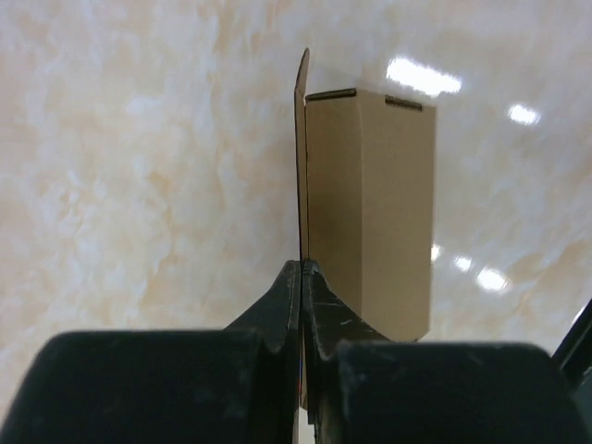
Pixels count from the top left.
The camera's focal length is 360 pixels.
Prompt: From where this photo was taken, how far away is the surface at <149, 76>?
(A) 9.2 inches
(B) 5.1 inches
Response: (A) 9.2 inches

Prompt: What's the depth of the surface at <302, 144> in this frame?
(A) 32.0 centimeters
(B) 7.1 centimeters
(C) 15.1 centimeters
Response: (C) 15.1 centimeters

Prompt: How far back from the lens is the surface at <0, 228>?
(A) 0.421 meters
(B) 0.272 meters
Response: (B) 0.272 meters

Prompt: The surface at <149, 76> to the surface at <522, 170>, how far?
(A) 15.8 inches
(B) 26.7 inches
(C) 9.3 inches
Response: (C) 9.3 inches

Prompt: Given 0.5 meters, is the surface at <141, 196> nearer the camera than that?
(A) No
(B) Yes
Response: (B) Yes

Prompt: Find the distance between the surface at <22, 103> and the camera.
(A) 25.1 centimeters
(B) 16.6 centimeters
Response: (A) 25.1 centimeters

